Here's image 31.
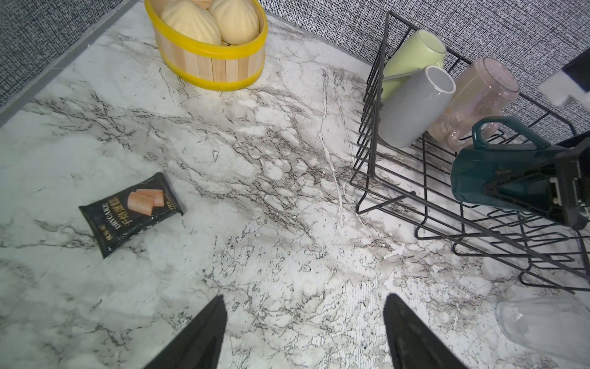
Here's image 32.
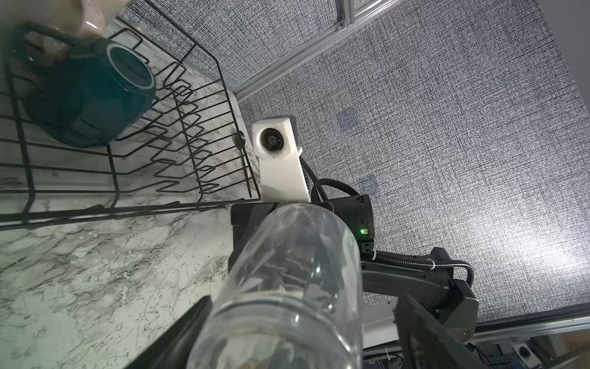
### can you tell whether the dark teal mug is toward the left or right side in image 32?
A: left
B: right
A

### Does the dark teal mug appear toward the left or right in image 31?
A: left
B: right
B

